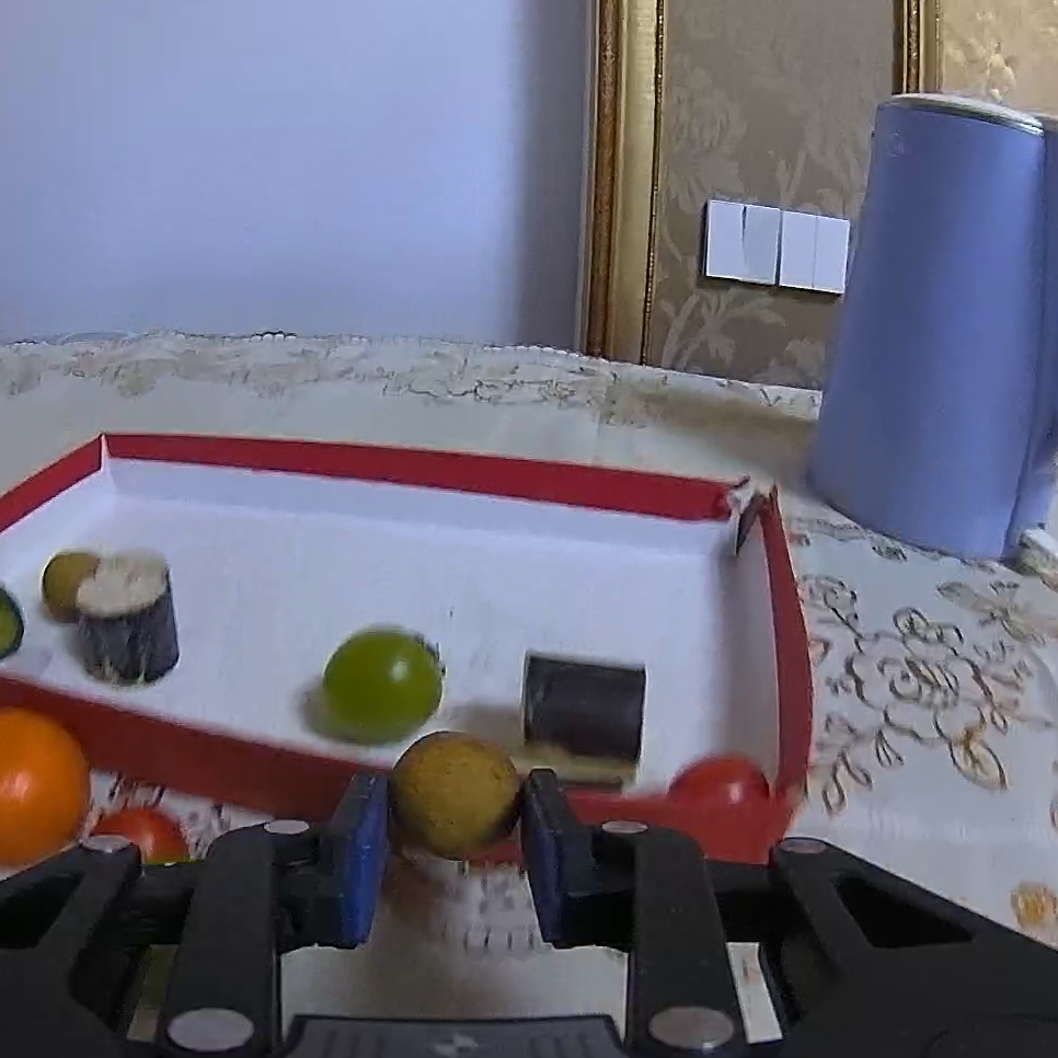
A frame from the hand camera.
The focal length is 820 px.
With col = 1 - int(2 * x / width), which index would the blue kettle get, column 0 or column 1?
A) column 0 B) column 1
A)

Poking the blue kettle so it moves toward the image's vertical centre line: right or left side?
A) right B) left
A)

Treating the image as a 2D array with row 0 at the bottom, is the blue kettle in a lower-numbered row than the green round fruit near <386, 676>?
A) yes B) no
B)

If the blue kettle and the yellow-brown round fruit near <452, 784> were towed in a line straight toward the camera, would the yellow-brown round fruit near <452, 784> be in front?
A) no B) yes
B)

